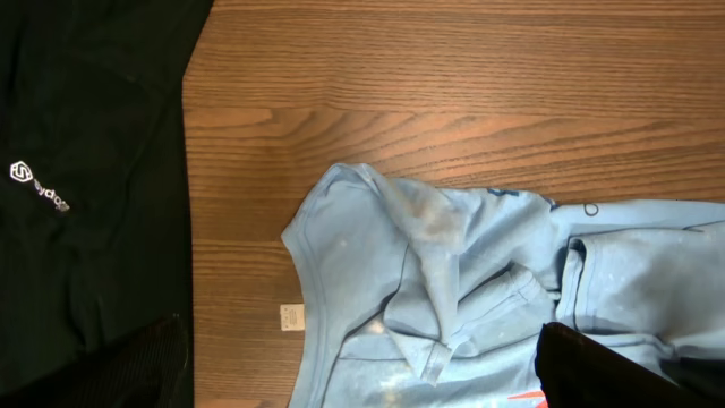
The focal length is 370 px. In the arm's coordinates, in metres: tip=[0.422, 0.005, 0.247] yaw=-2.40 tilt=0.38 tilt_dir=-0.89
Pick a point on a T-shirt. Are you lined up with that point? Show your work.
T-shirt: at (442, 268)
Spot straight below the gripper: (356, 219)
Offset right in the image ~ 0.070 m
Offset up in the image ~ -0.033 m
Image right, in the arm's axes = (cos(yaw), sin(yaw)) = (cos(-2.40), sin(-2.40)) = (-0.737, -0.675)
Image up, in the arm's axes = (-sin(yaw), cos(yaw)) = (0.675, -0.737)
Move = offset right * image right + offset up * image up = 0.070 * (-0.737, -0.675) + (-0.033) * (0.675, -0.737) = (-0.074, -0.023) m
New position = tip + move = (0.422, 0.005) + (-0.074, -0.023) = (0.348, -0.018) m
Length of the move = sqrt((-0.074)**2 + (-0.023)**2) = 0.077 m
Lined up (within 0.02 m)? 0.077 >= 0.02, so no
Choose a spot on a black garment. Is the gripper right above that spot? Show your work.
Black garment: at (96, 52)
Spot straight below the gripper: (356, 219)
Offset right in the image ~ -0.228 m
Offset up in the image ~ 0.146 m
Image right, in the arm's axes = (cos(yaw), sin(yaw)) = (cos(-2.40), sin(-2.40)) = (-0.737, -0.675)
Image up, in the arm's axes = (-sin(yaw), cos(yaw)) = (0.675, -0.737)
Move = offset right * image right + offset up * image up = -0.228 * (-0.737, -0.675) + 0.146 * (0.675, -0.737) = (0.267, 0.046) m
New position = tip + move = (0.422, 0.005) + (0.267, 0.046) = (0.689, 0.051) m
Length of the move = sqrt(0.267**2 + 0.046**2) = 0.271 m
Lined up (within 0.02 m)? 0.271 >= 0.02, so no
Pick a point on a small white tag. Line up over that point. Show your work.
Small white tag: at (290, 311)
Spot straight below the gripper: (356, 219)
Offset right in the image ~ -0.063 m
Offset up in the image ~ -0.089 m
Image right, in the arm's axes = (cos(yaw), sin(yaw)) = (cos(-2.40), sin(-2.40)) = (-0.737, -0.675)
Image up, in the arm's axes = (-sin(yaw), cos(yaw)) = (0.675, -0.737)
Move = offset right * image right + offset up * image up = -0.063 * (-0.737, -0.675) + (-0.089) * (0.675, -0.737) = (-0.014, 0.108) m
New position = tip + move = (0.422, 0.005) + (-0.014, 0.108) = (0.408, 0.113) m
Length of the move = sqrt((-0.014)**2 + 0.108**2) = 0.109 m
Already lined up (within 0.02 m)? 0.109 >= 0.02, so no
